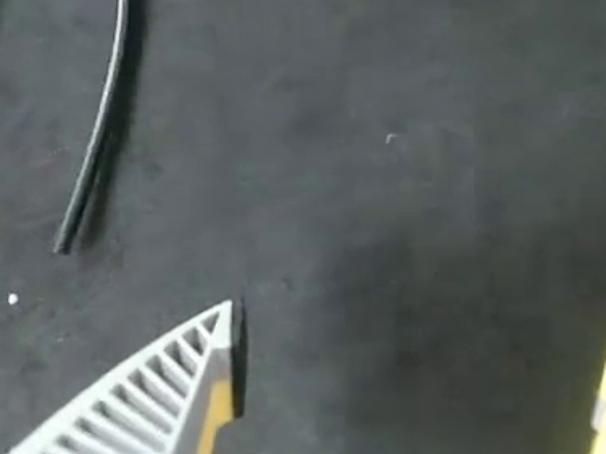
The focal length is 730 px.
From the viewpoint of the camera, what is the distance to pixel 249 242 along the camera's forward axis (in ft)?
0.501

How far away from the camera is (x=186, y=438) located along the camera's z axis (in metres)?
0.098

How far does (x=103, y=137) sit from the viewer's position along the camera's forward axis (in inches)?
6.32

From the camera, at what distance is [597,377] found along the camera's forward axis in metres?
0.136

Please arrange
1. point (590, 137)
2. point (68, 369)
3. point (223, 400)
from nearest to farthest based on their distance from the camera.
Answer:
point (223, 400), point (590, 137), point (68, 369)

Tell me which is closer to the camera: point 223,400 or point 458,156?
point 223,400

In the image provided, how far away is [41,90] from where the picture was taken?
16.6 centimetres

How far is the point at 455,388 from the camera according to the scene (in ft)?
0.464

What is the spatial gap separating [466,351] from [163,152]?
7.5cm

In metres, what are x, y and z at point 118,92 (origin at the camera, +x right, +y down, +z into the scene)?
(-0.041, -0.030, 0.162)

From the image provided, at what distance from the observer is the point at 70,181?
0.163 metres

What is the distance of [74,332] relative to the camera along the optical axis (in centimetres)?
16.0

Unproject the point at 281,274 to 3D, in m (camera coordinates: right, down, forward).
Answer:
(-0.004, 0.010, 0.151)

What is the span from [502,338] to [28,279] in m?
0.103

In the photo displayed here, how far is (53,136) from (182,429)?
92 millimetres

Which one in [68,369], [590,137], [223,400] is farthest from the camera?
[68,369]

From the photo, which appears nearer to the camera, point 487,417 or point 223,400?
point 223,400

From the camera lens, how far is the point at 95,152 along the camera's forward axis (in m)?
0.160

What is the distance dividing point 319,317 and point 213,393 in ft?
0.139

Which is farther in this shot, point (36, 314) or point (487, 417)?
point (36, 314)

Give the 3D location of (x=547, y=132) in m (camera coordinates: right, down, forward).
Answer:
(0.046, -0.018, 0.141)

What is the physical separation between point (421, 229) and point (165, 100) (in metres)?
0.062

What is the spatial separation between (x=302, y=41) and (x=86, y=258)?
67 mm
